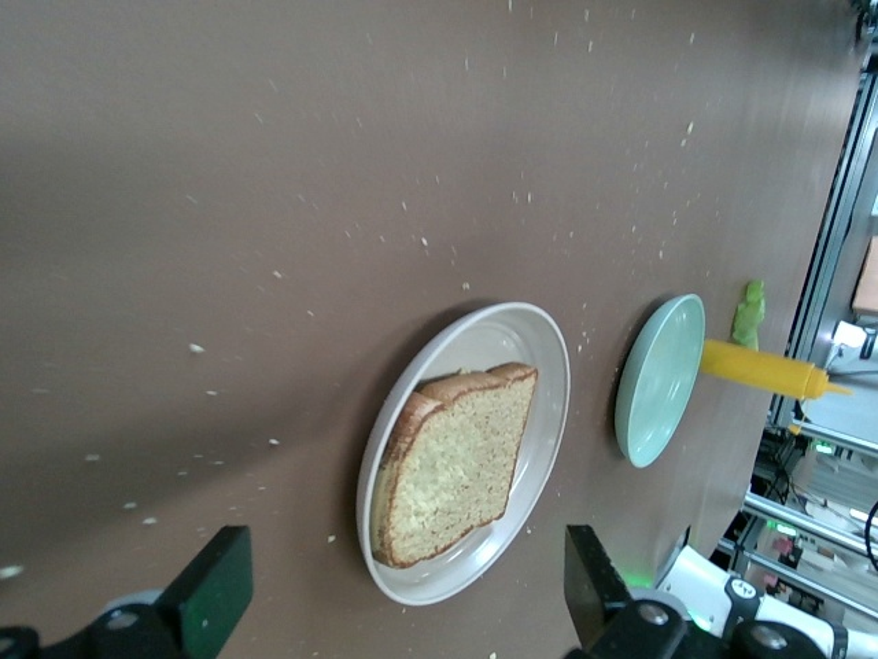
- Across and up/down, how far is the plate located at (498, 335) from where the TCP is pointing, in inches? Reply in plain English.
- In the plane perpendicular to the gripper's axis, the tool must move to align with the plate located at (498, 335) by 1.8 in right and 1.8 in up.
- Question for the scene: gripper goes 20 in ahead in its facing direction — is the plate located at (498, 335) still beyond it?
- no
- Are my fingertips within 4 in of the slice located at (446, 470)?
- no
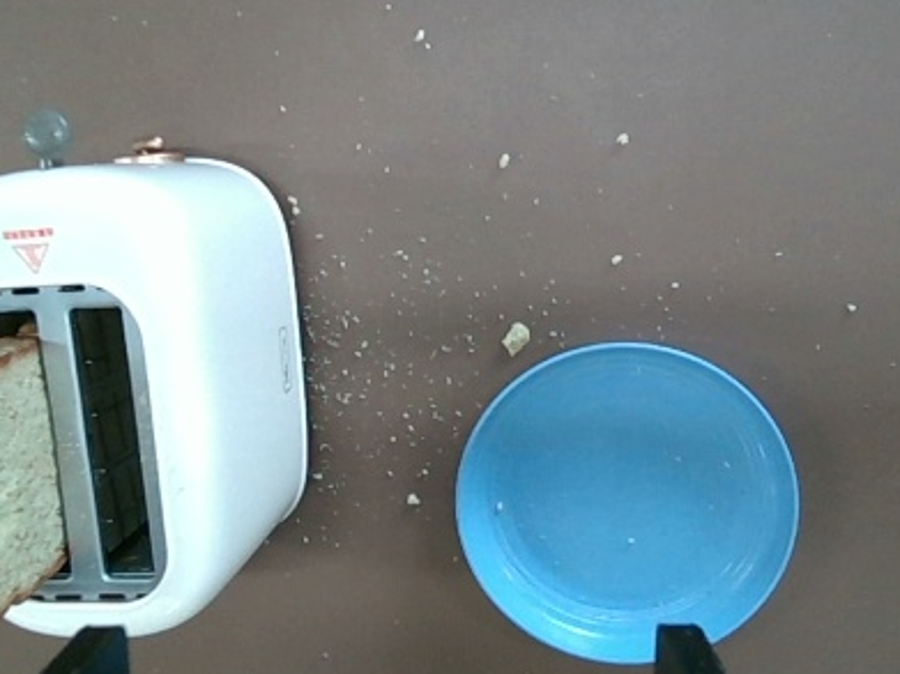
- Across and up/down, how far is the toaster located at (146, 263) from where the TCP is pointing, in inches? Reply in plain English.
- In the plane perpendicular to the gripper's axis, the tool must move to align with the toaster located at (146, 263) by 4.8 in left and 2.4 in up.
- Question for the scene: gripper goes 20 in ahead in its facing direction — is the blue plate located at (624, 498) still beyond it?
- no
